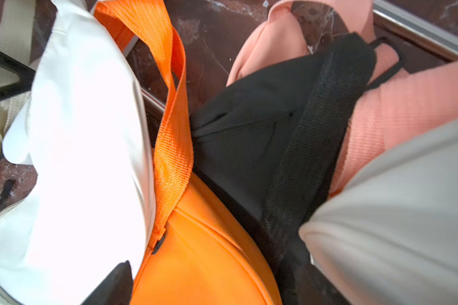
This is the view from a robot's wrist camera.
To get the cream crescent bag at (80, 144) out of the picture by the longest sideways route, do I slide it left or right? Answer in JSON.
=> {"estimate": "right"}
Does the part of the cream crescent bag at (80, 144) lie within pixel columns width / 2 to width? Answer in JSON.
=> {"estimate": "no"}
